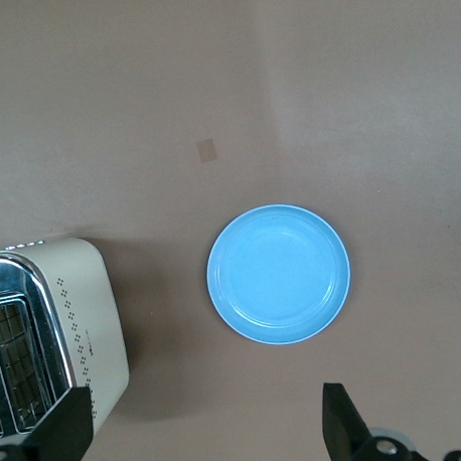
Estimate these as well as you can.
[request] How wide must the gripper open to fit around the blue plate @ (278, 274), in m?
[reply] Probably around 0.200 m.
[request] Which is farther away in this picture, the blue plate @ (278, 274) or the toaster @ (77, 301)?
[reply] It's the blue plate.
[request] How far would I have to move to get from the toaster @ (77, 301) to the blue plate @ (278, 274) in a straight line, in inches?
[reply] About 10.6 in apart.
